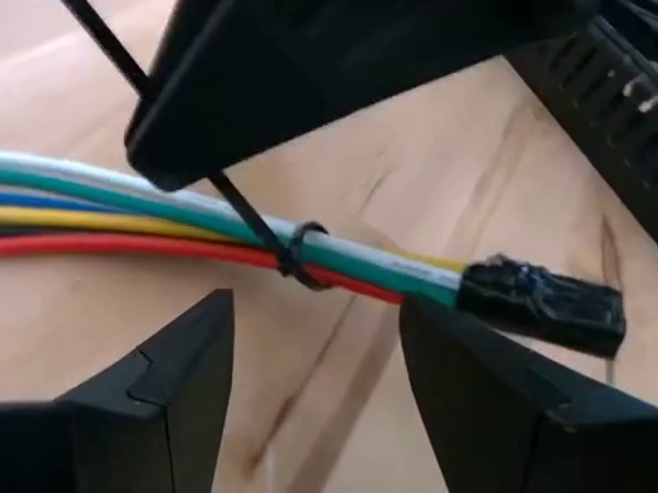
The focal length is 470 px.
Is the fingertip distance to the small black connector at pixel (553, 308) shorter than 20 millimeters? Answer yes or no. no
